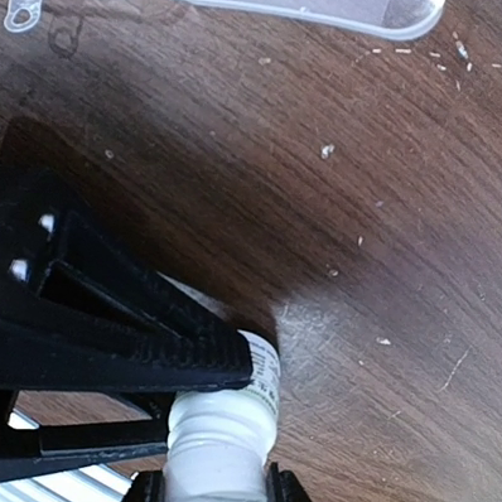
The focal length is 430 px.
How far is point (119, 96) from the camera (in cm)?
11.3
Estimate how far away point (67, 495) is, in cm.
18.4
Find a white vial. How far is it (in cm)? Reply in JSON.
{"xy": [221, 430], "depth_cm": 9.7}
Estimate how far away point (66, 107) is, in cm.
11.6
